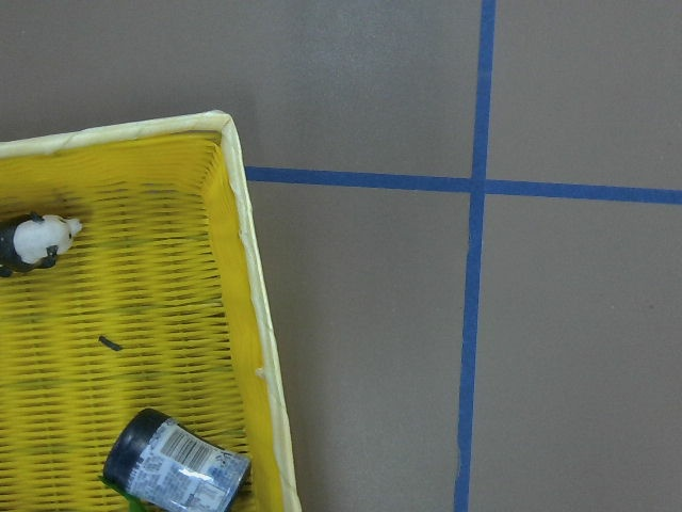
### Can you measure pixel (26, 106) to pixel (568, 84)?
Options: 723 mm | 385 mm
385 mm

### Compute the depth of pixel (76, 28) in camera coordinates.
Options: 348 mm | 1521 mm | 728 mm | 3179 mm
348 mm

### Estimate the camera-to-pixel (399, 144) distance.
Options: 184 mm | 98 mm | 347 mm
347 mm

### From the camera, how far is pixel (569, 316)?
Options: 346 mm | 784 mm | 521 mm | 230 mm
346 mm

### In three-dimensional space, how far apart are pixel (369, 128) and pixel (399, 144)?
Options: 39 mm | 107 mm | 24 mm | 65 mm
24 mm

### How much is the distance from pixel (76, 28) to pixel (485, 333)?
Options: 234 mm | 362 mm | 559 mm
362 mm

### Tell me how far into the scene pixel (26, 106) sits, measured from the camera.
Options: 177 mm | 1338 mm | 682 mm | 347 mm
347 mm

